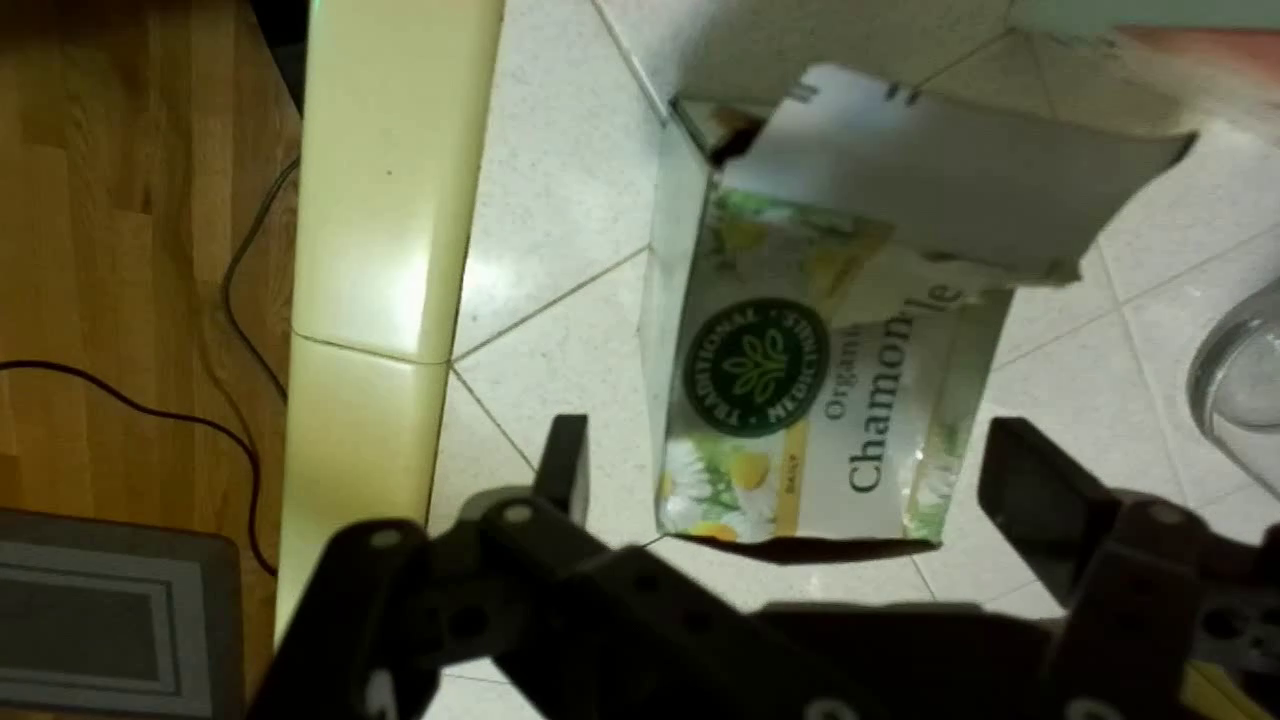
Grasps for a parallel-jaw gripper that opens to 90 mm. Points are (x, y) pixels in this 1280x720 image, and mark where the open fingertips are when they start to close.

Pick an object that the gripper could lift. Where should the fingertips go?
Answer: [[617, 292], [1005, 345]]

